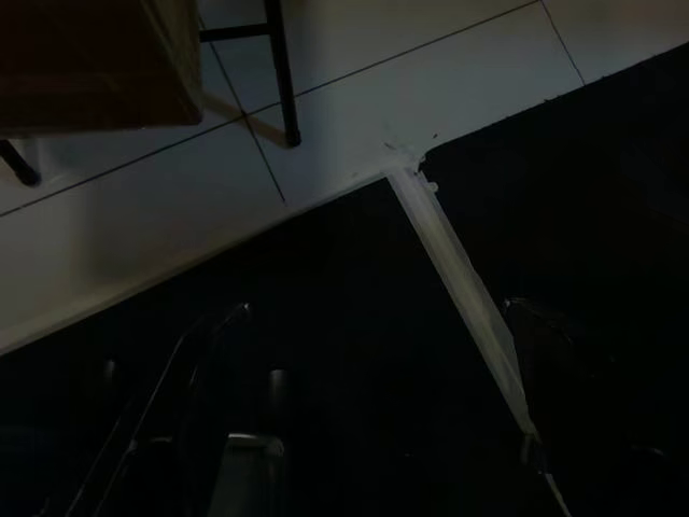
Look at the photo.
How far from the camera would you say the spot at [374, 79] is, in inches? Number only.
Answer:
30.7
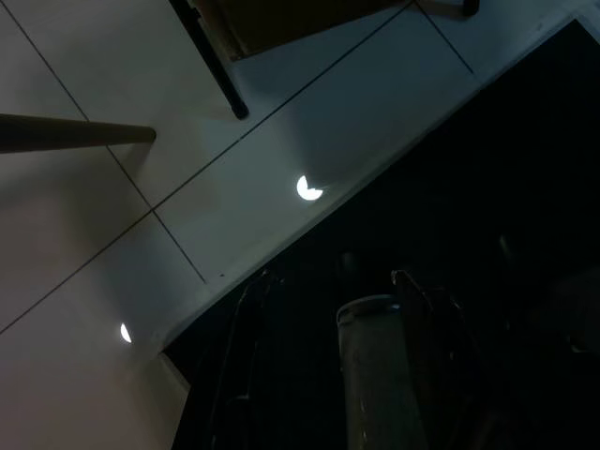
How far from the camera would you say the spot at [313, 211] is, in inches? Number only.
Answer:
27.0
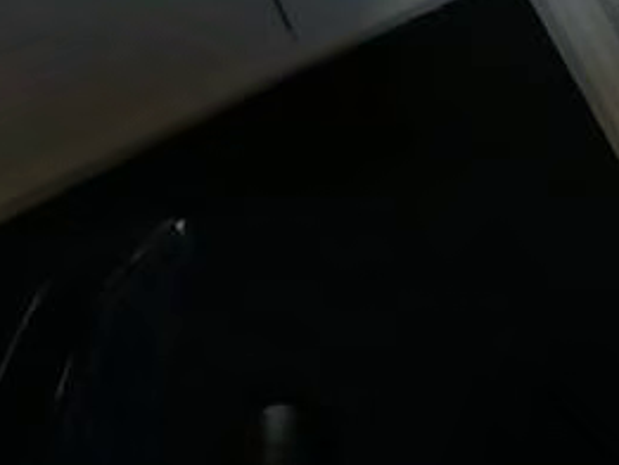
How far from the camera would you say the spot at [615, 74] is, in inches? Number only.
Answer:
28.1
